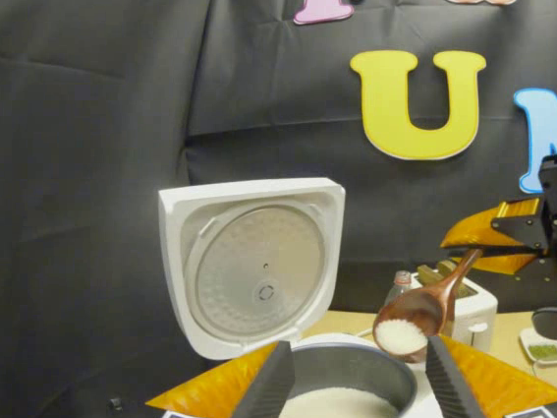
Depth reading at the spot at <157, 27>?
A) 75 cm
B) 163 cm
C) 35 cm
A)
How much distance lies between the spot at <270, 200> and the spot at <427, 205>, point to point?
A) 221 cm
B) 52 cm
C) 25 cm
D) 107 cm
B)
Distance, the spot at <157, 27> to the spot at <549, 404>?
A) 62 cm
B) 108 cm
B)
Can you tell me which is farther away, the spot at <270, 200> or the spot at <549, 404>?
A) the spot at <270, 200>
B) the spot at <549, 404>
A)
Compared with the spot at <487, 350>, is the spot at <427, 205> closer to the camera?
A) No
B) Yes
A)
